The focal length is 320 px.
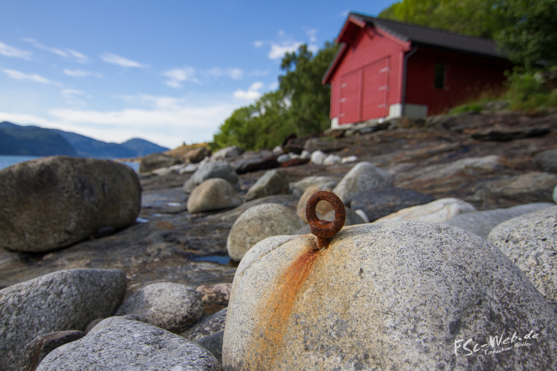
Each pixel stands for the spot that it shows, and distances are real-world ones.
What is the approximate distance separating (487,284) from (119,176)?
19.3 feet

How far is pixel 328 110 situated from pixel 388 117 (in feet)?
42.8

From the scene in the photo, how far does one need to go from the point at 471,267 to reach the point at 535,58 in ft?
58.3

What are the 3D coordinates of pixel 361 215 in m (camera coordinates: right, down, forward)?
(1.22, 0.44, 4.76)

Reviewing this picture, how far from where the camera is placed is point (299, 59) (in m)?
32.8

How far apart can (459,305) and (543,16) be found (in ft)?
57.1

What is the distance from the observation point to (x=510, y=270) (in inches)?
53.7

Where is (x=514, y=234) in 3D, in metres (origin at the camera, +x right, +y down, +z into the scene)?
(1.49, 0.31, 2.04)

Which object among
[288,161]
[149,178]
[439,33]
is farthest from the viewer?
[439,33]

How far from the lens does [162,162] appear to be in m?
21.3

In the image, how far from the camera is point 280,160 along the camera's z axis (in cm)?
1416

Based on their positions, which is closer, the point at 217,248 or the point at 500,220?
the point at 500,220

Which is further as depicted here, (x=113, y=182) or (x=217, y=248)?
(x=113, y=182)

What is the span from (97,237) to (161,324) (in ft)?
11.6

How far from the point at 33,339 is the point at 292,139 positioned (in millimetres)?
20411

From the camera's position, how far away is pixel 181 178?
46.9ft

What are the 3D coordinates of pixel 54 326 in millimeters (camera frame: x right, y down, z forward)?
(-1652, 1042, 2383)

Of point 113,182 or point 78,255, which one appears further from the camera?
point 113,182

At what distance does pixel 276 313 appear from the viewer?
137 cm

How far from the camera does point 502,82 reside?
16094mm

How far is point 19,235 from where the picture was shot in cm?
481

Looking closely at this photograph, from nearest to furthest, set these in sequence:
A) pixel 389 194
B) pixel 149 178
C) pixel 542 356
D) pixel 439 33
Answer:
pixel 542 356 < pixel 389 194 < pixel 149 178 < pixel 439 33

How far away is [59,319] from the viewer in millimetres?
2408
